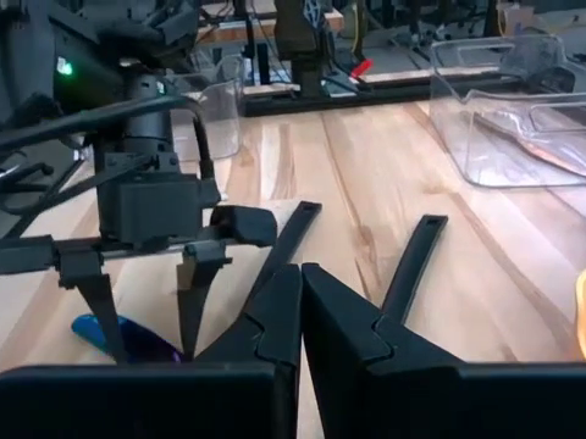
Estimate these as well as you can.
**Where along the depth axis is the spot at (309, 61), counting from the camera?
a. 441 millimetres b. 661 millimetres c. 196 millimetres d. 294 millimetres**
b

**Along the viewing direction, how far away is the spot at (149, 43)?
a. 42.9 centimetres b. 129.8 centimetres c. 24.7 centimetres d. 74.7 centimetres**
c

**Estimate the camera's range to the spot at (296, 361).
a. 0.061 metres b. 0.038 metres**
a

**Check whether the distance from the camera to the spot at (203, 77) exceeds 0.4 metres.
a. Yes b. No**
a

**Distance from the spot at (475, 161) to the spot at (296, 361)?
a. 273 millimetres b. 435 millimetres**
b

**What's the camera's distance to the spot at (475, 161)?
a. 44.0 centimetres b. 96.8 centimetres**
a

